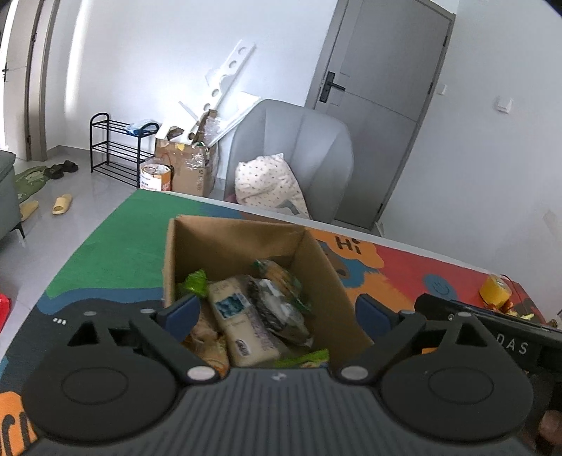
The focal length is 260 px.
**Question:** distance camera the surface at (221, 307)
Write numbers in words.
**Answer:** twenty-six centimetres

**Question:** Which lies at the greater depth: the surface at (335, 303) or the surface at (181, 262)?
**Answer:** the surface at (181, 262)

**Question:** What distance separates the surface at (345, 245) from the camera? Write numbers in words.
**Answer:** fifty centimetres

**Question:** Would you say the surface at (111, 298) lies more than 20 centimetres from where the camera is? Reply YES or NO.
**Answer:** YES

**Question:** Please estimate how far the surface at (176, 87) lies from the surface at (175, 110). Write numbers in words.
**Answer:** thirty-three centimetres

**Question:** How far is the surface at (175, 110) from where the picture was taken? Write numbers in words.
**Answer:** one hundred forty-six centimetres

